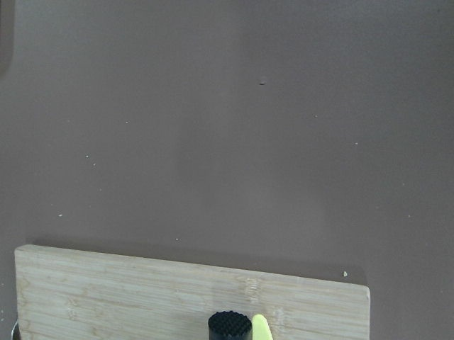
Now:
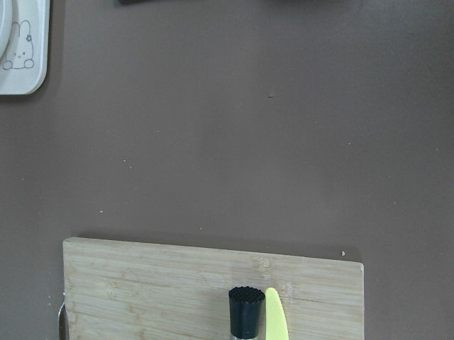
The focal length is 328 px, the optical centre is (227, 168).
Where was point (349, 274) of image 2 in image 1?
[353, 301]
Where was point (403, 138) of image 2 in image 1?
[422, 138]
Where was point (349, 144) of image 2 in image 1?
[356, 143]
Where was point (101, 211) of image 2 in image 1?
[59, 215]
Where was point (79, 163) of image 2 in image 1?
[34, 157]
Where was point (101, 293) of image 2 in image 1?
[59, 312]
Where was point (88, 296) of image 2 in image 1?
[44, 314]
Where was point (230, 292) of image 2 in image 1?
[210, 319]
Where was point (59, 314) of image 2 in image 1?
[13, 332]
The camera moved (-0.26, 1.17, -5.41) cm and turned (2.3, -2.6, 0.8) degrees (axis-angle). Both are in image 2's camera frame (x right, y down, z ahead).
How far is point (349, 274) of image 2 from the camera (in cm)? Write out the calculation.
In image 1: (353, 301)
Lens distortion: small
With the camera's turn undone = (353, 301) rotated by (-2.3, 2.6, -0.8) degrees = (375, 317)
Shift in y = 317 - 274 = 43 px
Pixels from centre = 317 - 168 = 149 px
Depth = (focal length * move down - pixels from centre * move ahead) / shift = (328 * 1.17 - 149 * (-5.41)) / 43 = (383.76 - (-806.09)) / 43 = 1189.85 / 43 = 27.7 cm
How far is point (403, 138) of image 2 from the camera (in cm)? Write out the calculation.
In image 1: (422, 138)
Lens distortion: small
With the camera's turn undone = (422, 138) rotated by (-2.3, 2.6, -0.8) degrees = (442, 148)
Shift in x = 442 - 403 = 39 px
Pixels from centre = 442 - 227 = 215 px
Depth = (focal length * move right - pixels from centre * move ahead) / shift = (328 * (-0.26) - 215 * (-5.41)) / 39 = (-85.28 - (-1163.15)) / 39 = 1077.87 / 39 = 27.6 cm
